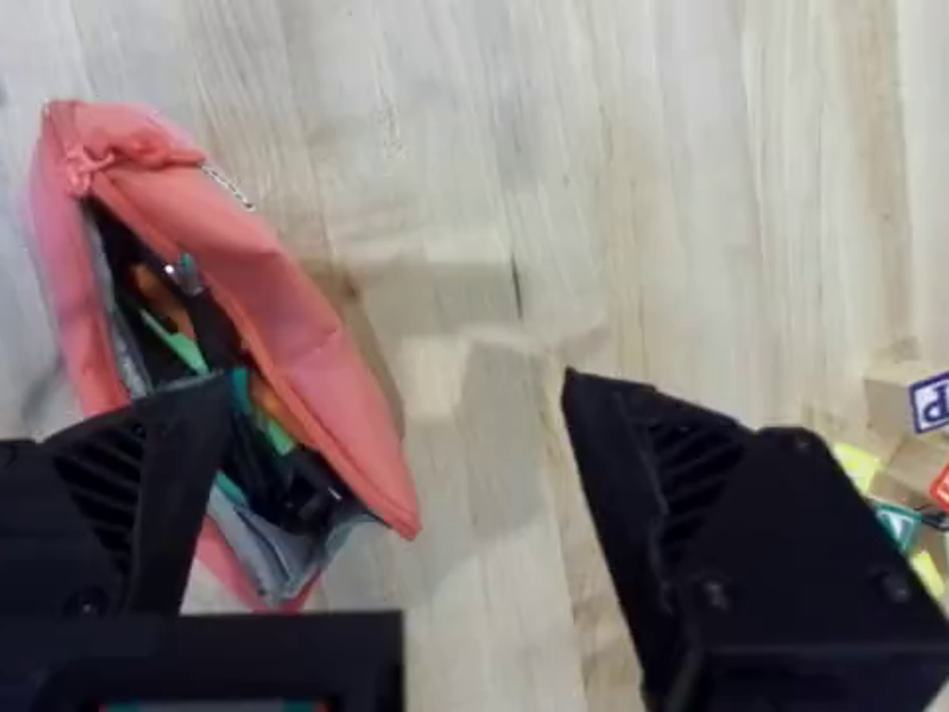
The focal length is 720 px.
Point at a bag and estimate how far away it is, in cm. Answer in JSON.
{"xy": [188, 303], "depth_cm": 27.5}
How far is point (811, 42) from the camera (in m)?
0.378
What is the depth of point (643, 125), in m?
0.371
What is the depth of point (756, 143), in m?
0.381
